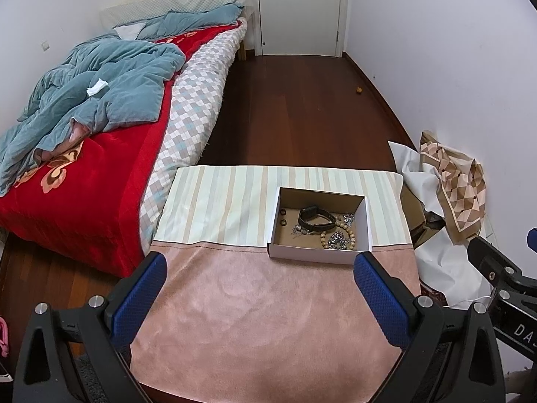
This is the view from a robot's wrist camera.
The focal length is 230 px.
The 3D distance between the black smartwatch located at (311, 211) and the white cardboard box located at (297, 201) comes to 0.037 meters.
The scene depth at the white cardboard box is 0.465 meters.
Along its longest axis, the black smartwatch measures 0.080 meters.
